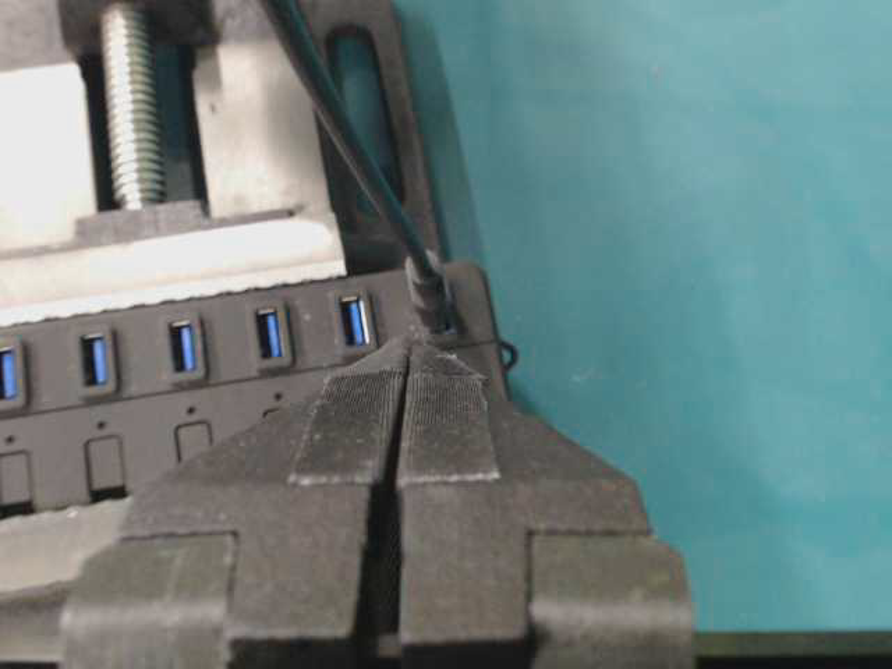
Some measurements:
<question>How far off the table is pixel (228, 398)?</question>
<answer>It's 5.6 cm up.</answer>
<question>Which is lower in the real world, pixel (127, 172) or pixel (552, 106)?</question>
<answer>Pixel (552, 106) is lower.</answer>
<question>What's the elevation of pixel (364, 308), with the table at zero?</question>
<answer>Its height is 5.6 cm.</answer>
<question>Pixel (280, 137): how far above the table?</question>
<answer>Its height is 2.8 cm.</answer>
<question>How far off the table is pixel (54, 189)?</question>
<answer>Its height is 2.9 cm.</answer>
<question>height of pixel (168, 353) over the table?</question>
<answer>Its height is 5.8 cm.</answer>
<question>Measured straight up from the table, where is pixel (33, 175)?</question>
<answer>Its height is 2.9 cm.</answer>
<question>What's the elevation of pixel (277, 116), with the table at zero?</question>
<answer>Its height is 2.8 cm.</answer>
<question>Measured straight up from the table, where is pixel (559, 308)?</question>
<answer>It's 0.0 cm up.</answer>
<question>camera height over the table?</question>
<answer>It's 27.1 cm up.</answer>
